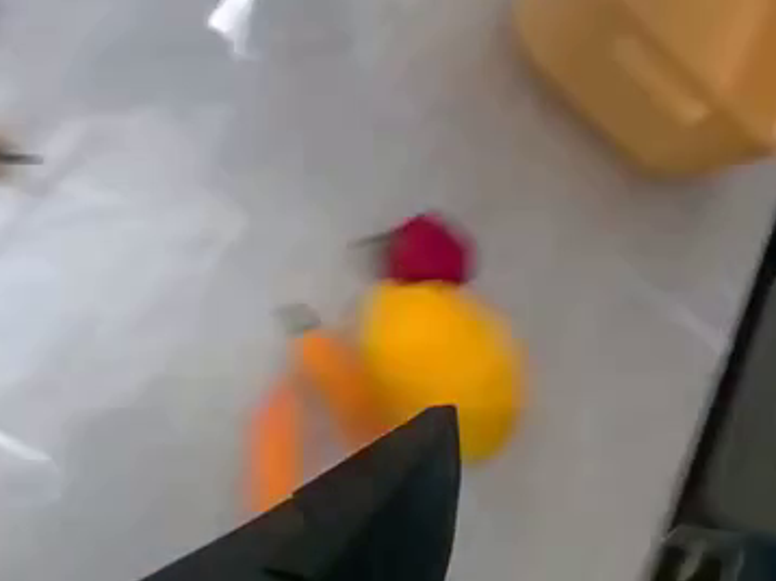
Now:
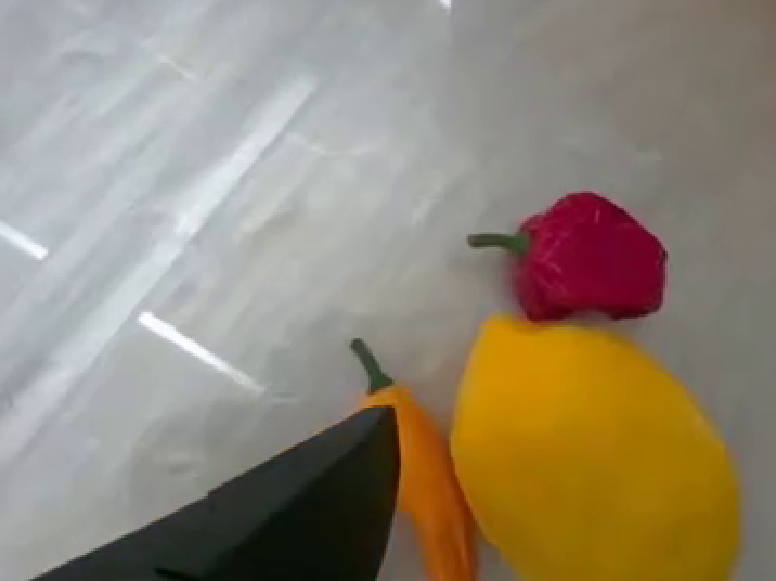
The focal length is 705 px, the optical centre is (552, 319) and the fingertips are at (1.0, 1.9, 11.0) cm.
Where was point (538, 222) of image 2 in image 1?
[400, 231]
